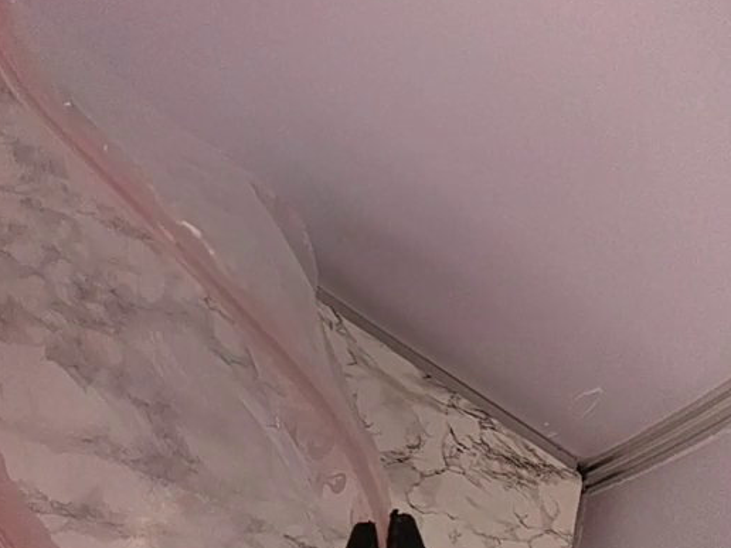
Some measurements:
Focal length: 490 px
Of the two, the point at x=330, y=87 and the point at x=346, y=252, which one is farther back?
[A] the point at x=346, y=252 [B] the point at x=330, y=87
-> [A]
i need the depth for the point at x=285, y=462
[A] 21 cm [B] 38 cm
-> [B]
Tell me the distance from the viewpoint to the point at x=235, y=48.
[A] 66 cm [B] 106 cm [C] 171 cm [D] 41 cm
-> [D]
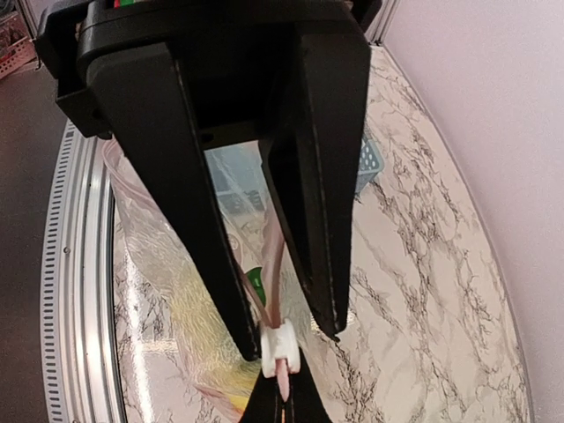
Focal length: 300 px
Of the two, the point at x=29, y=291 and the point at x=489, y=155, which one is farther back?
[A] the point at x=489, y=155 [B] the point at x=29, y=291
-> [A]
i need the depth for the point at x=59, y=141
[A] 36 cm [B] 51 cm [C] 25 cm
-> [B]
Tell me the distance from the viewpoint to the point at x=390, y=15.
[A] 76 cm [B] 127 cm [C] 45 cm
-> [A]
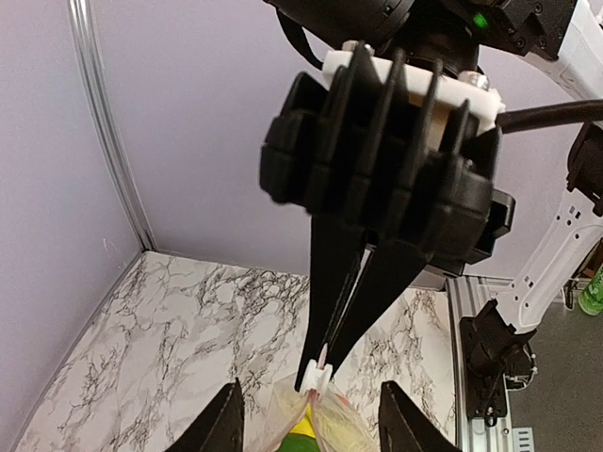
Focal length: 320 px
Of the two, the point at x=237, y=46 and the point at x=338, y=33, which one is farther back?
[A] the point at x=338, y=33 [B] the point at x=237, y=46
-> [B]
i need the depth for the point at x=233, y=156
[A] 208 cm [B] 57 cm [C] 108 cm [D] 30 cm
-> [B]
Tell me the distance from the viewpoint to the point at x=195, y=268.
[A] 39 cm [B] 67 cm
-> [B]
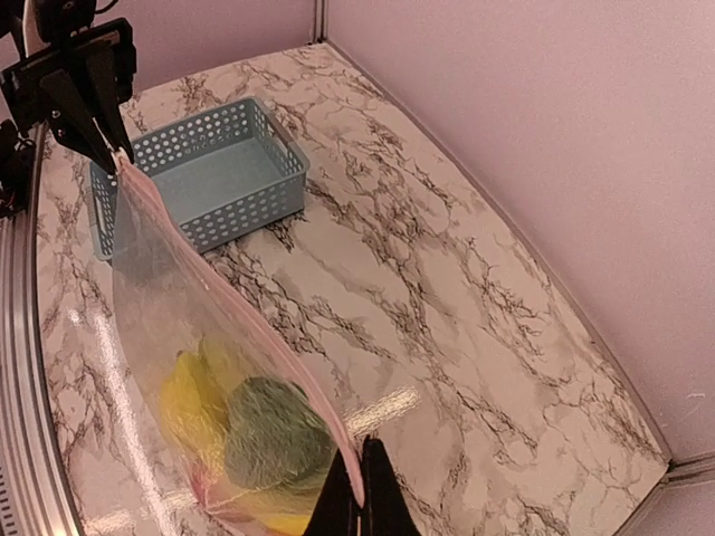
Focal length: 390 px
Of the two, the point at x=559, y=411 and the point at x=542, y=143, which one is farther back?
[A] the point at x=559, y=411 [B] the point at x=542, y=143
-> [B]
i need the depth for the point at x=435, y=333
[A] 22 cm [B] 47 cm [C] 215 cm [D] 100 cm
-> [B]
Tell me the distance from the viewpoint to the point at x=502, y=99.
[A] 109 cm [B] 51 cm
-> [B]
